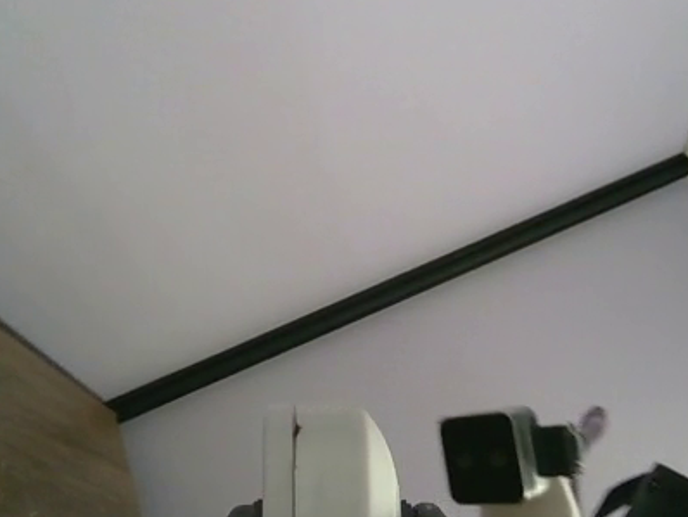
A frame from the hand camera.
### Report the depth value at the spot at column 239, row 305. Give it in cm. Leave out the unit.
91.1

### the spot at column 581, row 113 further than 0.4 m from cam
yes

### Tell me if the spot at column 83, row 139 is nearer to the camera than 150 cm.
yes

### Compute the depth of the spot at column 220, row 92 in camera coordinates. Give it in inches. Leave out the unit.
25.1

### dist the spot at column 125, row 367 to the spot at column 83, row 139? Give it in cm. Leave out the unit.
39.8

